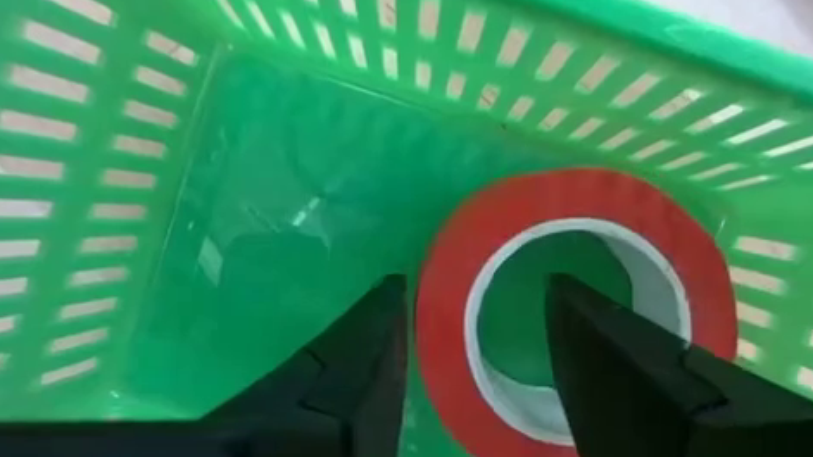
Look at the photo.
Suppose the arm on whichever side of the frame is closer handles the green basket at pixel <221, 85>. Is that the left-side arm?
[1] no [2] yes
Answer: 2
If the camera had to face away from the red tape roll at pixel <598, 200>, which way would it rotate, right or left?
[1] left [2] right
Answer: 1
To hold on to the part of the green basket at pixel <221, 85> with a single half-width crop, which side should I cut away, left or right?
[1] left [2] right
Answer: 2
